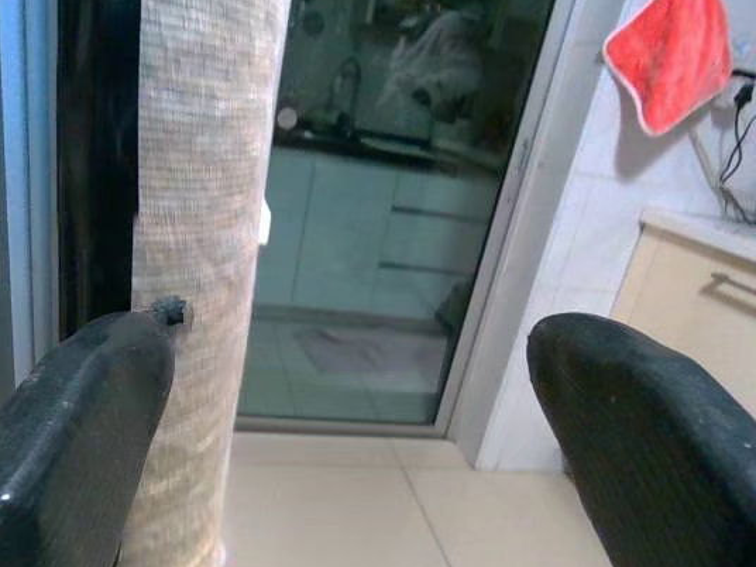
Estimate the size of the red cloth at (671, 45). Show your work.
Actual span ≈ 19.4 cm
Opposite edges: (644, 8), (711, 98)
Span in pixels = √((711 - 644)² + (98 - 8)²) = 112 px
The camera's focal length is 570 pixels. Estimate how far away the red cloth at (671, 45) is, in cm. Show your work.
Depth = focal length · actual span / span in pixels = 570 · 19.4 / 112 = 98.7 cm
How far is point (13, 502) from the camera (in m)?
0.06
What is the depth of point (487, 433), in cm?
127.1
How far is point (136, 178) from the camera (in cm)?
9.5
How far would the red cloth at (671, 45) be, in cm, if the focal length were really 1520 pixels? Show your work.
Depth = focal length · actual span / span in pixels = 1520 · 19.4 / 112 = 263.3 cm
